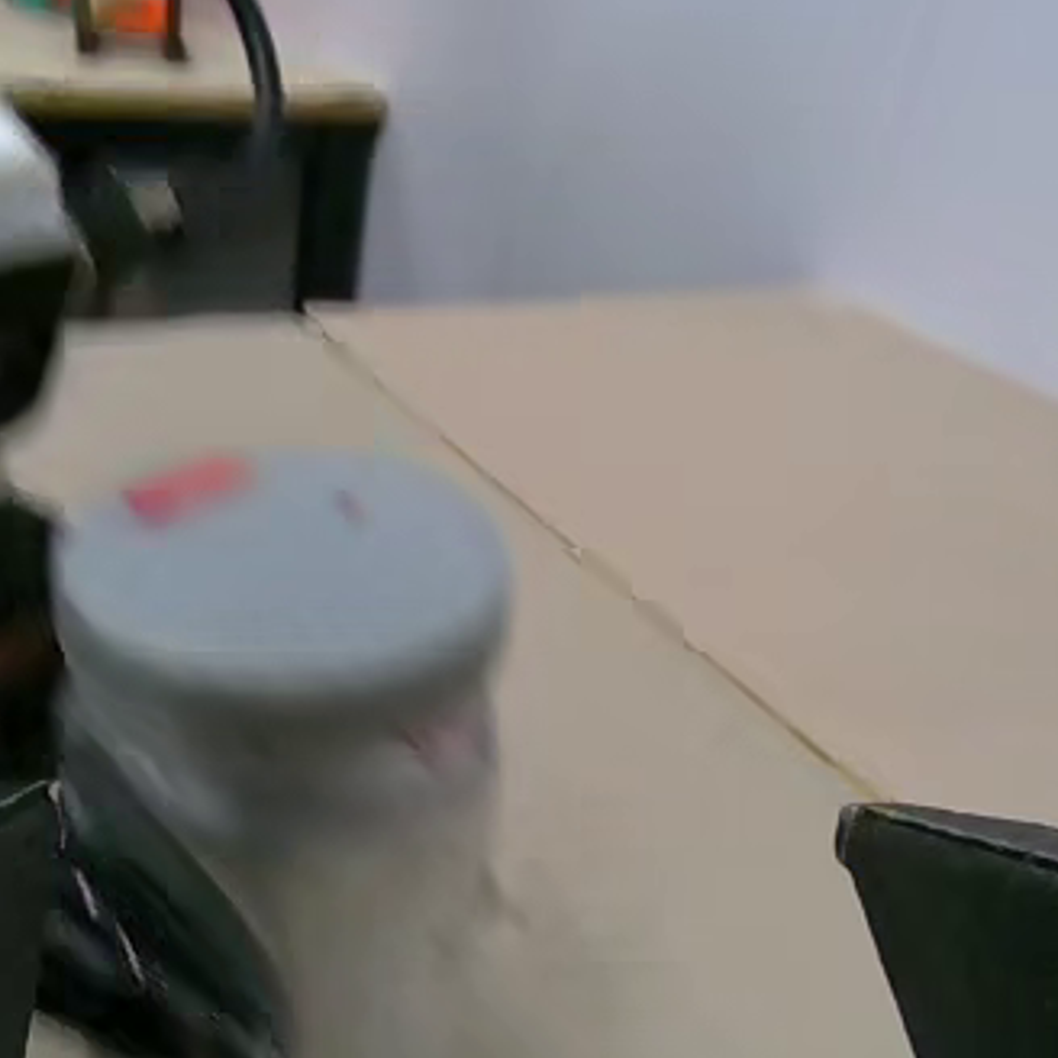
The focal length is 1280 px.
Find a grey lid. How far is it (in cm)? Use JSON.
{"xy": [314, 588], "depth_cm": 15.1}
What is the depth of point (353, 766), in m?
0.147
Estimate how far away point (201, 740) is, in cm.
14.6
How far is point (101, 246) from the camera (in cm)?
20.2
